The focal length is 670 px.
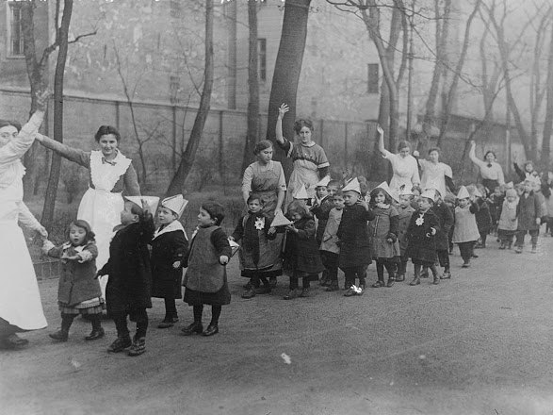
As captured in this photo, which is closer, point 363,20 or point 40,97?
point 40,97

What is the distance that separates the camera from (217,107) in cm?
631

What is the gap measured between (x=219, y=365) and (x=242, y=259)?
2.04 meters

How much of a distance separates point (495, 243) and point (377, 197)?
2.79m

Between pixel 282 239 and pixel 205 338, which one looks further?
pixel 282 239

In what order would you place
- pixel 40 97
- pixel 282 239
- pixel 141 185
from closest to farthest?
pixel 40 97 < pixel 141 185 < pixel 282 239

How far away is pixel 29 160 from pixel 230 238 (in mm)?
1579

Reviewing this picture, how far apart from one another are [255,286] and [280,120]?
1522 millimetres

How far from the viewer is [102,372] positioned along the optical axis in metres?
3.92

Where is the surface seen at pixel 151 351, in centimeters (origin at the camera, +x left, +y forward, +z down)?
(80, 425, 91)

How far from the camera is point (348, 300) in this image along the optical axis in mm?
5838

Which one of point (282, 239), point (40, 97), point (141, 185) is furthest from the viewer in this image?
point (282, 239)

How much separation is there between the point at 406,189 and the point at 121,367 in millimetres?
4451

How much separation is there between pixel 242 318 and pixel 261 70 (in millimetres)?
2404

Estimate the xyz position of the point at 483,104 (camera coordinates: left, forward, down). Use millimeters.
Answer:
(-2233, 7191, -1112)

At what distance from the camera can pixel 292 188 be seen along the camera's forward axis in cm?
643

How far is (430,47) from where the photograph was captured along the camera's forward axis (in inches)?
274

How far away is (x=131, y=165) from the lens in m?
4.79

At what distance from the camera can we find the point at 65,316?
4212 millimetres

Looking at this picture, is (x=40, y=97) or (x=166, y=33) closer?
(x=40, y=97)

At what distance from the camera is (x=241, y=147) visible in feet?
20.9

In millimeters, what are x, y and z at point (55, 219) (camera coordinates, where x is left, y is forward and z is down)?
(1458, 4404, 78)

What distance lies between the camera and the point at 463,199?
8.08 metres
